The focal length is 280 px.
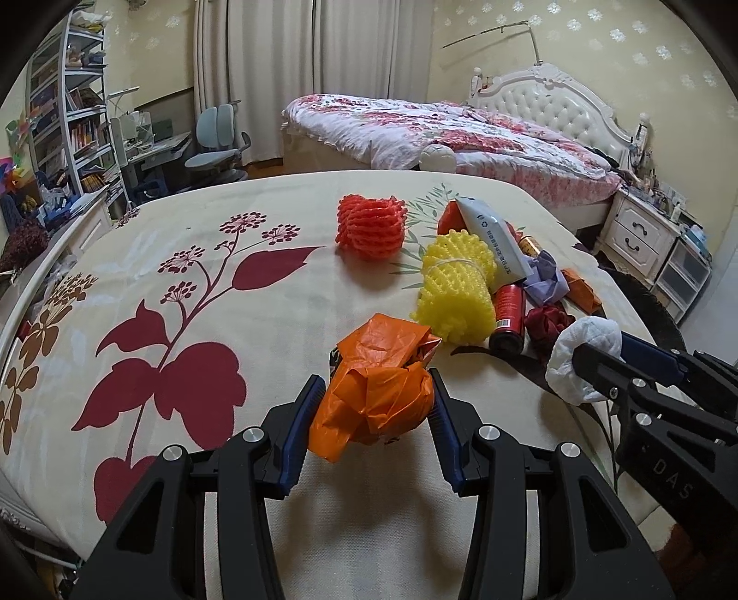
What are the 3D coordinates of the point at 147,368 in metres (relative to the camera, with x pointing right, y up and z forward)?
(-0.156, -0.040, 0.149)

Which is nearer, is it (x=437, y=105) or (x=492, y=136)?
(x=492, y=136)

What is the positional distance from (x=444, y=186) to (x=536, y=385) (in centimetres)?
32.7

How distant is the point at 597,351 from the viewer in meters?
0.104

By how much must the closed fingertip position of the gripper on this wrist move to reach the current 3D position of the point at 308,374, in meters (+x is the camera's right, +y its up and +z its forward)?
(-0.035, -0.002, 0.026)

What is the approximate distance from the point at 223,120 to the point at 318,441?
2546 millimetres

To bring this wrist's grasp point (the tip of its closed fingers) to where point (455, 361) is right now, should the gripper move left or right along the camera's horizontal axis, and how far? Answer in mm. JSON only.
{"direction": "right", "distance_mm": 52}

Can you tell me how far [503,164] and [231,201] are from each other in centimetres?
76.9

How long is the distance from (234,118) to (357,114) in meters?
1.448

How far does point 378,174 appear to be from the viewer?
40.9cm

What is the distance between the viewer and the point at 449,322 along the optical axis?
0.512 feet

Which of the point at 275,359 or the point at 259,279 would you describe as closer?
the point at 275,359

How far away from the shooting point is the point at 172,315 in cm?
18.5

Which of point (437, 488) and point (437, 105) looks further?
point (437, 105)

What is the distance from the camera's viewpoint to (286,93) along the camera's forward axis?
2012mm

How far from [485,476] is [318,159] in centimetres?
144.6

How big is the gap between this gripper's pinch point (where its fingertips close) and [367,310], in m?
0.073

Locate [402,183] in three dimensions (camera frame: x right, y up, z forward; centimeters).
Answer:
(4.6, 18.4, 38.2)

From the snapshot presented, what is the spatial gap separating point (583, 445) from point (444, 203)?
1.011ft

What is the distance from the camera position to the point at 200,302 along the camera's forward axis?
0.645 feet

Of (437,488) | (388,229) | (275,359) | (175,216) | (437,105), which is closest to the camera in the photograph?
(437,488)

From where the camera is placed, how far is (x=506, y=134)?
1.042 meters

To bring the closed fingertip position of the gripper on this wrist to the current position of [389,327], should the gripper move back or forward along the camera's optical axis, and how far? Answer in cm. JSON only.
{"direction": "back", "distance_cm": 2.2}

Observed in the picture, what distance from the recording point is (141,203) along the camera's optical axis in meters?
1.305

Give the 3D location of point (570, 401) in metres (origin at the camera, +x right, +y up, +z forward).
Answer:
(0.111, -0.051, 0.123)

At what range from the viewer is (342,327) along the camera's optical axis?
0.600ft

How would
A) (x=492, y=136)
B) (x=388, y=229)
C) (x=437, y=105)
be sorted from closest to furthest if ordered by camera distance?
(x=388, y=229), (x=492, y=136), (x=437, y=105)
